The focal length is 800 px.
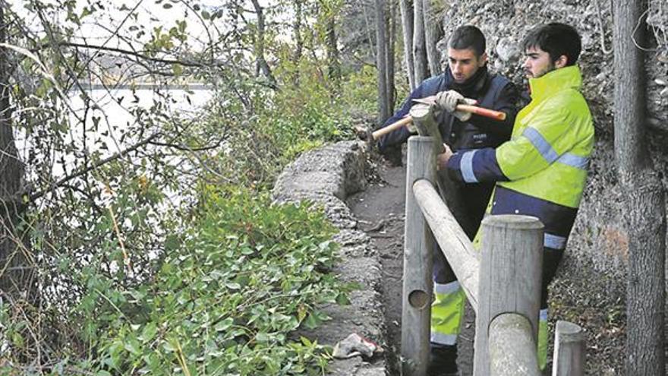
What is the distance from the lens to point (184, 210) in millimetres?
5316

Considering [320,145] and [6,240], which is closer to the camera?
[6,240]

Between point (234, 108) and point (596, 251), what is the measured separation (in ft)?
12.8

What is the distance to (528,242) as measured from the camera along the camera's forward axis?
75.8 inches

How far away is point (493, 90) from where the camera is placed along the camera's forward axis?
14.4ft

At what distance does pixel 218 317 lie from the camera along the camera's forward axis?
3213 mm

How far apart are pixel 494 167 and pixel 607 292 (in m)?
3.49

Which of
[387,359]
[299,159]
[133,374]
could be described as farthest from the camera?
[299,159]

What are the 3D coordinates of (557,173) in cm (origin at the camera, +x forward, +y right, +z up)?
(396, 111, 7)

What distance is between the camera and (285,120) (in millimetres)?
11953

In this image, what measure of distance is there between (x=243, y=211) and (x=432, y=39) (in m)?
8.64

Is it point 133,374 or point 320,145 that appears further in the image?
point 320,145

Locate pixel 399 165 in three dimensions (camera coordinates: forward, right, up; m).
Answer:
(12.87, 1.05, 0.35)

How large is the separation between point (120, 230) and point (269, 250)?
774mm

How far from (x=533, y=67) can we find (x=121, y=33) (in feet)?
7.19

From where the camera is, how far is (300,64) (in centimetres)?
1691

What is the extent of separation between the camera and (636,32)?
5.25 meters

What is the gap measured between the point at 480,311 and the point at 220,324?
4.31 feet

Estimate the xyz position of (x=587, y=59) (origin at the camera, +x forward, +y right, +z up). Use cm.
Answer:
(644, 204, 103)

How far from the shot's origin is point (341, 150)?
10008 millimetres

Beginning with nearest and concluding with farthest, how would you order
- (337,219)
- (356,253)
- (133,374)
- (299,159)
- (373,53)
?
(133,374) < (356,253) < (337,219) < (299,159) < (373,53)

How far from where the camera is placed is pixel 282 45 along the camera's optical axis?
17203 millimetres

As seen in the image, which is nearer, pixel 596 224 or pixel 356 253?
pixel 356 253
